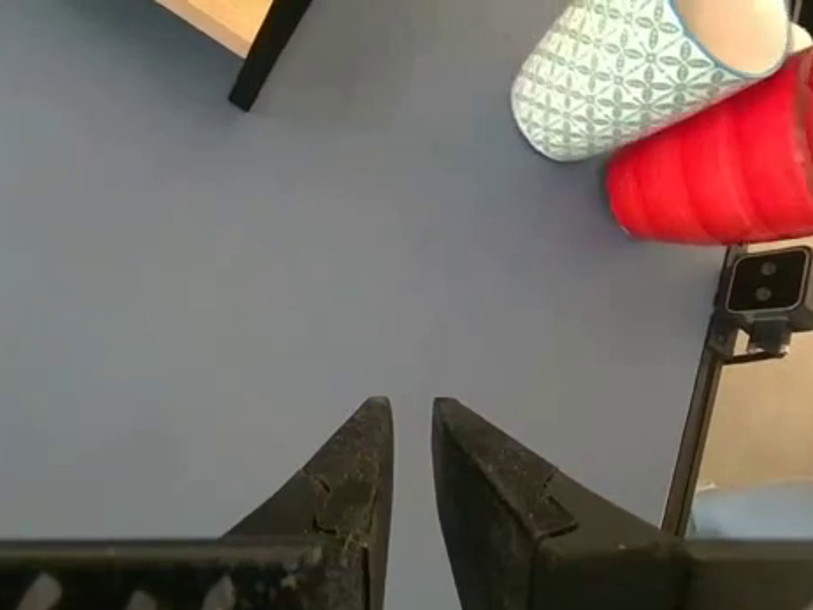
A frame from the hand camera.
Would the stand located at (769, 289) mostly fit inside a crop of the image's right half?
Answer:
yes
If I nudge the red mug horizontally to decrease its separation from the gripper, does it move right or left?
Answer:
left
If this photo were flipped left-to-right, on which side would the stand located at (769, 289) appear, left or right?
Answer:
left
